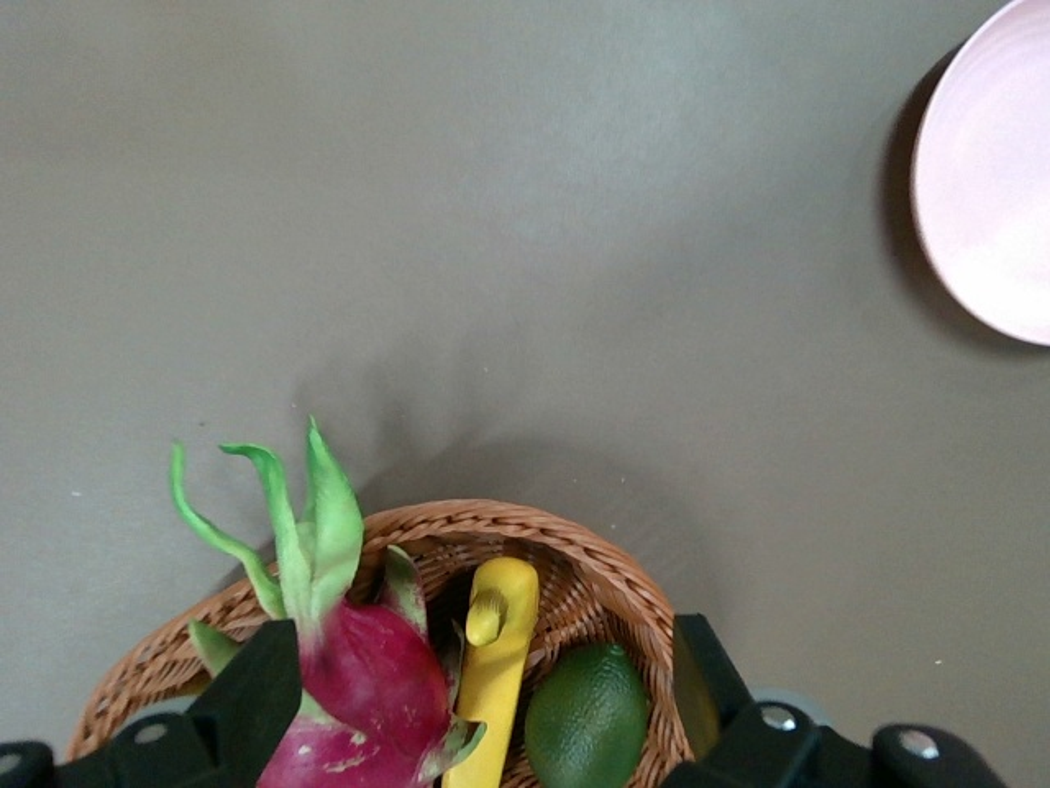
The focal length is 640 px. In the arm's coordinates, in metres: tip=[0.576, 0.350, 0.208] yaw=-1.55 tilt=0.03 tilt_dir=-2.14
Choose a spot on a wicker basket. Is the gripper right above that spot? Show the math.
Wicker basket: pixel (491, 522)
Going straight down, the gripper lands at: (496, 450)
Offset right in the image ≈ -0.001 m
Offset up in the image ≈ -0.023 m
Image right, in the arm's axes = (cos(yaw), sin(yaw)) = (cos(-1.55), sin(-1.55)) = (0.021, -1.000)
Image up, in the arm's axes = (-sin(yaw), cos(yaw)) = (1.000, 0.021)
Move = offset right × image right + offset up × image up = -0.001 × (0.021, -1.000) + (-0.023) × (1.000, 0.021) = (-0.023, 0.001) m
New position = tip + move = (0.576, 0.350) + (-0.023, 0.001) = (0.553, 0.351) m
Length of the move = √((-0.023)² + 0.001²) = 0.023 m
Lined up (within 0.02 m)? 0.023 ≥ 0.02, so no
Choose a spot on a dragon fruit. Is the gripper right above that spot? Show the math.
Dragon fruit: pixel (369, 673)
Going straight down, the gripper lands at: (496, 450)
Offset right in the image ≈ -0.056 m
Offset up in the image ≈ -0.077 m
Image right, in the arm's axes = (cos(yaw), sin(yaw)) = (cos(-1.55), sin(-1.55)) = (0.021, -1.000)
Image up, in the arm's axes = (-sin(yaw), cos(yaw)) = (1.000, 0.021)
Move = offset right × image right + offset up × image up = -0.056 × (0.021, -1.000) + (-0.077) × (1.000, 0.021) = (-0.078, 0.054) m
New position = tip + move = (0.576, 0.350) + (-0.078, 0.054) = (0.498, 0.404) m
Length of the move = √((-0.078)² + 0.054²) = 0.095 m
Lined up (within 0.02 m)? 0.095 ≥ 0.02, so no
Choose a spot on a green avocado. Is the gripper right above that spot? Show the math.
Green avocado: pixel (586, 716)
Going straight down, the gripper lands at: (496, 450)
Offset right in the image ≈ 0.044 m
Offset up in the image ≈ -0.127 m
Image right, in the arm's axes = (cos(yaw), sin(yaw)) = (cos(-1.55), sin(-1.55)) = (0.021, -1.000)
Image up, in the arm's axes = (-sin(yaw), cos(yaw)) = (1.000, 0.021)
Move = offset right × image right + offset up × image up = 0.044 × (0.021, -1.000) + (-0.127) × (1.000, 0.021) = (-0.126, -0.047) m
New position = tip + move = (0.576, 0.350) + (-0.126, -0.047) = (0.450, 0.303) m
Length of the move = √((-0.126)² + (-0.047)²) = 0.134 m
Lined up (within 0.02 m)? 0.134 ≥ 0.02, so no
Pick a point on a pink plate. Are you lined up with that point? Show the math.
Pink plate: pixel (1003, 179)
Going straight down, the gripper lands at: (496, 450)
Offset right in the image ≈ 0.297 m
Offset up in the image ≈ 0.153 m
Image right, in the arm's axes = (cos(yaw), sin(yaw)) = (cos(-1.55), sin(-1.55)) = (0.021, -1.000)
Image up, in the arm's axes = (-sin(yaw), cos(yaw)) = (1.000, 0.021)
Move = offset right × image right + offset up × image up = 0.297 × (0.021, -1.000) + 0.153 × (1.000, 0.021) = (0.159, -0.294) m
New position = tip + move = (0.576, 0.350) + (0.159, -0.294) = (0.735, 0.056) m
Length of the move = √(0.159² + (-0.294)²) = 0.334 m
Lined up (within 0.02 m)? 0.334 ≥ 0.02, so no
